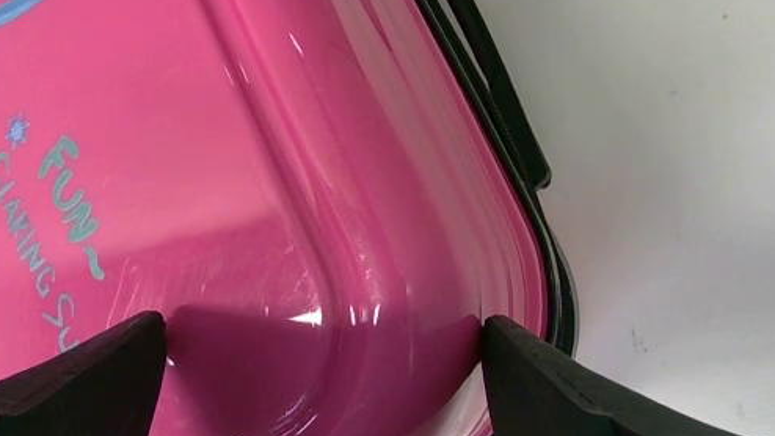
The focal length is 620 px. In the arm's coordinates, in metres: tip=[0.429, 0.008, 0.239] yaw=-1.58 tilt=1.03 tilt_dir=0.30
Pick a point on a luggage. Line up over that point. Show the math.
Luggage: at (196, 101)
Spot straight below the gripper: (320, 328)
Error right in the image: about -0.023 m
Error up in the image: about 0.054 m
Image right, in the arm's axes = (cos(yaw), sin(yaw)) = (cos(-1.58), sin(-1.58)) = (-0.009, -1.000)
Image up, in the arm's axes = (-sin(yaw), cos(yaw)) = (1.000, -0.009)
Move = error right * image right + error up * image up = -0.023 * (-0.009, -1.000) + 0.054 * (1.000, -0.009) = (0.054, 0.023) m
New position = tip + move = (0.429, 0.008) + (0.054, 0.023) = (0.483, 0.031) m
Length of the move = sqrt(0.054^2 + 0.023^2) = 0.059 m
Lined up already (within 0.02 m)? 0.059 >= 0.02, so no
